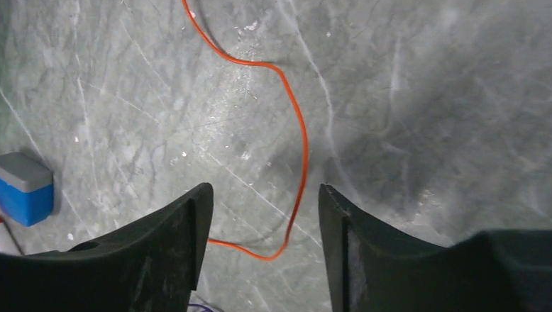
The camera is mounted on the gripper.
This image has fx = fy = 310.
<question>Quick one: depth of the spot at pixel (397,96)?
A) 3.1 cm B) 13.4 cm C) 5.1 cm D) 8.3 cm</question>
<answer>B) 13.4 cm</answer>
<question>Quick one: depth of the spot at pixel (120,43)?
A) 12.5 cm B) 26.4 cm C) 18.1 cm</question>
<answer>C) 18.1 cm</answer>
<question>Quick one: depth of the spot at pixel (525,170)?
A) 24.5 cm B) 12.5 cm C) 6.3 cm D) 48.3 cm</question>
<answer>B) 12.5 cm</answer>
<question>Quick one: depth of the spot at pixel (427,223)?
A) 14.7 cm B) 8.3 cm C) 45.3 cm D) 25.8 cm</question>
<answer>A) 14.7 cm</answer>
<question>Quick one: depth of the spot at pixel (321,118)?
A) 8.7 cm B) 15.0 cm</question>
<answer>B) 15.0 cm</answer>
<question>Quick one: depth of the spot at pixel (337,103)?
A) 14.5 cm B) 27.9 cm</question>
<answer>A) 14.5 cm</answer>
